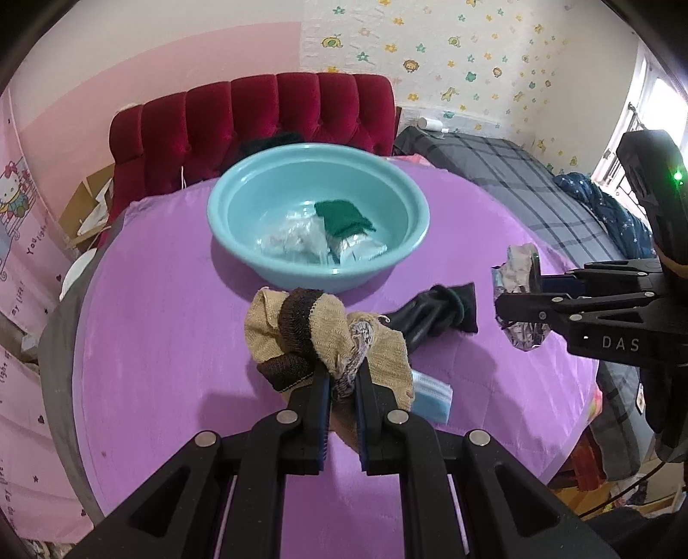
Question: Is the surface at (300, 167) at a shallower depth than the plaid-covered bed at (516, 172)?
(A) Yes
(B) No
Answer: (A)

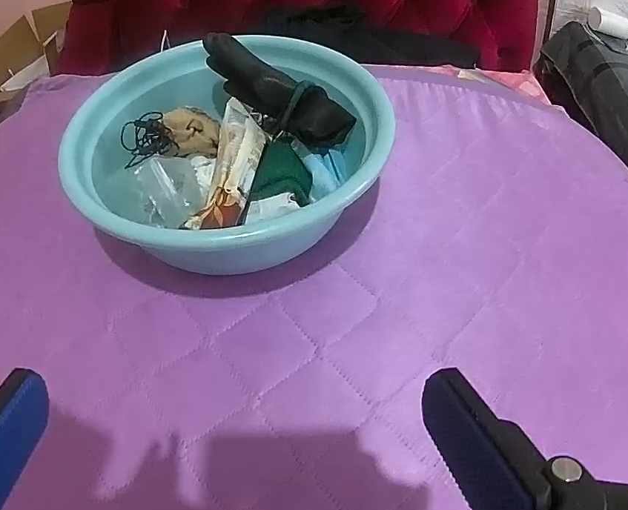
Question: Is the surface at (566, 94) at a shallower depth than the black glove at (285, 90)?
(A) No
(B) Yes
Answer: (A)

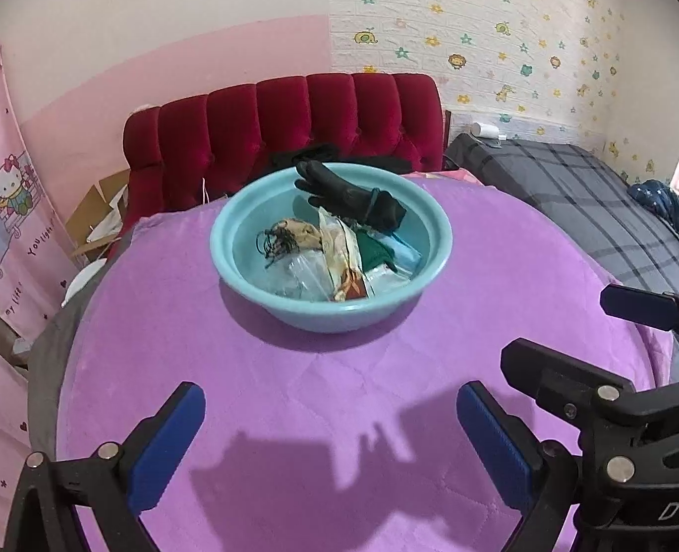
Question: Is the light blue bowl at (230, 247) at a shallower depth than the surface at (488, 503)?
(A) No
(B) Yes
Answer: (A)

